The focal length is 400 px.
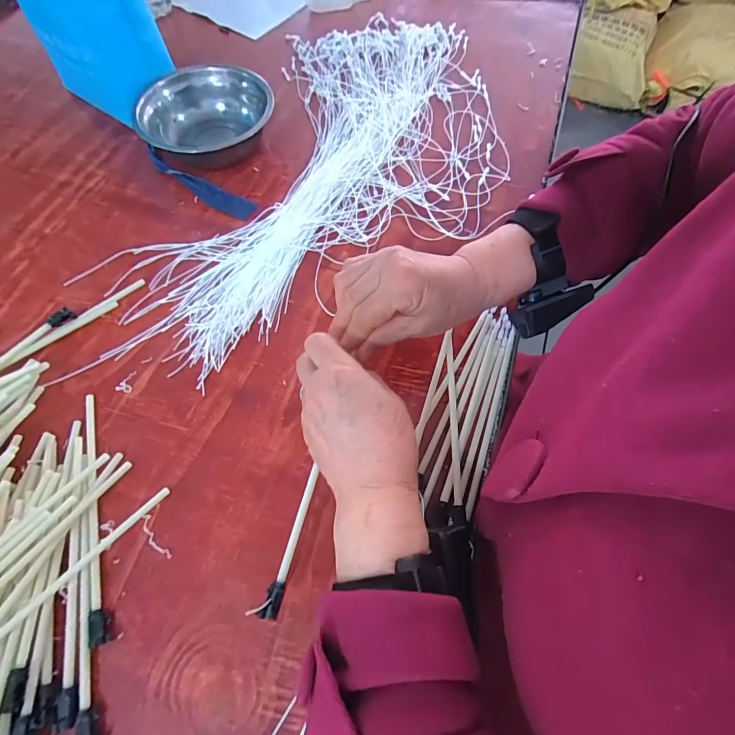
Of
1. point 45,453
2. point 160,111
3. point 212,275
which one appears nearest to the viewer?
point 45,453

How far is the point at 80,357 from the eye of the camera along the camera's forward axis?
38.3 cm

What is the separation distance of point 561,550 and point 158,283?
0.428 metres

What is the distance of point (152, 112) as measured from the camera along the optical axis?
0.473 meters

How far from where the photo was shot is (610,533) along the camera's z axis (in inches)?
5.75

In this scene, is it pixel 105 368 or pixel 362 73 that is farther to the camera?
pixel 362 73

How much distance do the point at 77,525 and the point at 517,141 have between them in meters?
0.624

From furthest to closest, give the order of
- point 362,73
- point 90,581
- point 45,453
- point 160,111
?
point 362,73
point 160,111
point 45,453
point 90,581

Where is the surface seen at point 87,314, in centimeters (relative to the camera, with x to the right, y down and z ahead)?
(-28.0, -5.3, 39.9)

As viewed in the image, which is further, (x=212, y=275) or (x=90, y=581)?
(x=212, y=275)

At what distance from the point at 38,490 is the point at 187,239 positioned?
0.931 feet

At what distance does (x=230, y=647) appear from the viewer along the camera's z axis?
0.927 feet

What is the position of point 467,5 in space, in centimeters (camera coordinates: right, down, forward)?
(16.8, -60.7, 66.6)

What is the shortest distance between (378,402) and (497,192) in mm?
356

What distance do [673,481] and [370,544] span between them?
0.466 feet

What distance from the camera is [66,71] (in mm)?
514

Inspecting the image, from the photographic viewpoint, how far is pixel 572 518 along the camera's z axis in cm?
16.3

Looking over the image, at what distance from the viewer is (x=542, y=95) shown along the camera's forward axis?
55.8 cm

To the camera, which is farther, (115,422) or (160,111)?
(160,111)

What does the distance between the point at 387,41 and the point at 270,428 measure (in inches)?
24.07

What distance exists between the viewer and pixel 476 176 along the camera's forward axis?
473 millimetres

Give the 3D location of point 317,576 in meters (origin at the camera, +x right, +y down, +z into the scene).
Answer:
(-0.038, 0.159, 0.302)

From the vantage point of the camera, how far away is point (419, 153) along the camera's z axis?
0.502 meters
